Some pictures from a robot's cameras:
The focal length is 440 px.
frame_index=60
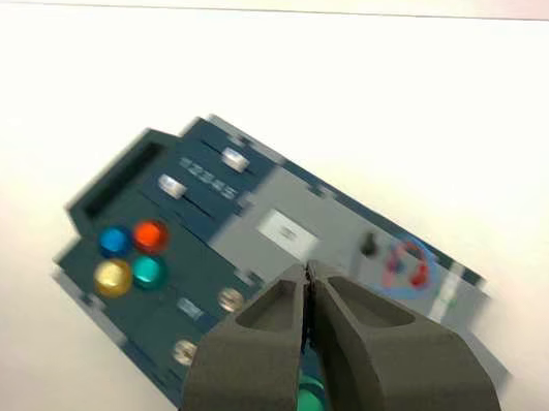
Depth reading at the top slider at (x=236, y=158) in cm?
about 41 cm

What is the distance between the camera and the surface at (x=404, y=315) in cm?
about 9 cm

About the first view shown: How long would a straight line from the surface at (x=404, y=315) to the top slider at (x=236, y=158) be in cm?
about 33 cm

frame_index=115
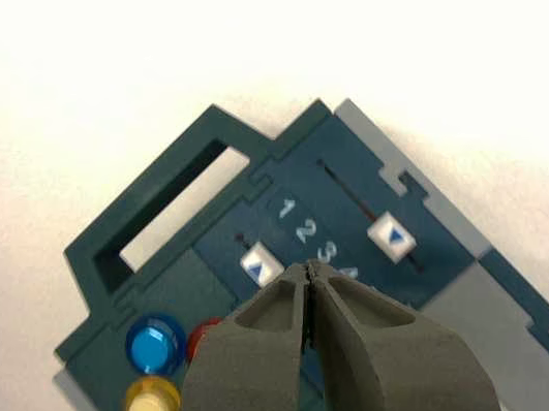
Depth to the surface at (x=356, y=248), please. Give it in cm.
about 22 cm

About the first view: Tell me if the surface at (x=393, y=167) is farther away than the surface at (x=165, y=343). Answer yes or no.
yes

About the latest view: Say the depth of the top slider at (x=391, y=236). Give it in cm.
about 21 cm

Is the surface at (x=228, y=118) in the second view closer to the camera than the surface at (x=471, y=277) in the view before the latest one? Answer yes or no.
yes

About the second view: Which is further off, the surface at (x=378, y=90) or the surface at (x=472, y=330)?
the surface at (x=378, y=90)

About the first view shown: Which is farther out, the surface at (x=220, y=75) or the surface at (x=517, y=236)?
the surface at (x=220, y=75)

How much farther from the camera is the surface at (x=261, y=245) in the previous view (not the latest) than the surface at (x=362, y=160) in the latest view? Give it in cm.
16 cm

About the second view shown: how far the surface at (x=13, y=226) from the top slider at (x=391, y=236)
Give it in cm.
about 30 cm

